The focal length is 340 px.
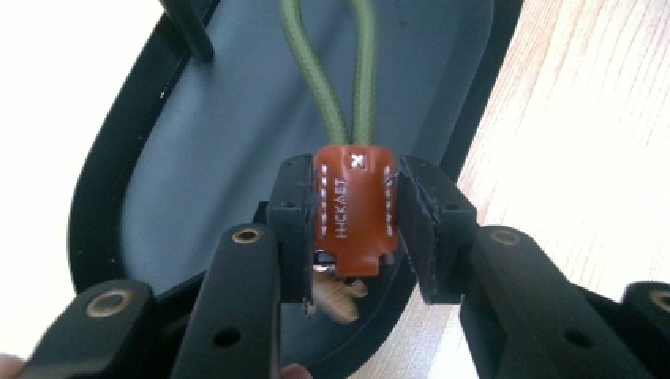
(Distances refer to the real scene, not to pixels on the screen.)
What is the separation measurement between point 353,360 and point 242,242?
0.117 meters

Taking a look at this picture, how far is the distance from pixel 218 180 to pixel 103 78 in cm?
8.1

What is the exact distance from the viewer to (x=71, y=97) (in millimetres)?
175

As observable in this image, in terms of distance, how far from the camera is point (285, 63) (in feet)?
0.609

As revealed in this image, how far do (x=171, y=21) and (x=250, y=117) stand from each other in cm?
5.5

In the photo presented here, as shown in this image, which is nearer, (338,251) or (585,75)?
(338,251)

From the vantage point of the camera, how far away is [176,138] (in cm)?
17.7

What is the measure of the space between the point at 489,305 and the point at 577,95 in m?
0.192

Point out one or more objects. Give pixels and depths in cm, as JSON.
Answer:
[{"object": "red-brown leather key fob", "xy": [354, 209], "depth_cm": 9.4}, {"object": "dark oval tray", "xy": [198, 158], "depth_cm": 17.7}]

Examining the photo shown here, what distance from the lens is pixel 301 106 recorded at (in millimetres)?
185

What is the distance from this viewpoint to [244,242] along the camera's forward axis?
0.239 feet

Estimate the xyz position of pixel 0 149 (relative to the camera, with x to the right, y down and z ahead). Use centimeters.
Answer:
(-16.6, -2.0, 17.0)

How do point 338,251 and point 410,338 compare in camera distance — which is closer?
point 338,251

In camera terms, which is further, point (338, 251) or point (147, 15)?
point (147, 15)

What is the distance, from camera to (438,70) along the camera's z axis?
193 mm

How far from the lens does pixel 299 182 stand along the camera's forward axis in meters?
0.089

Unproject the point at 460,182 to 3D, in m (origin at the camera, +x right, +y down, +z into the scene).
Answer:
(0.069, -0.004, 0.189)

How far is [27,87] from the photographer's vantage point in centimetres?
17.3
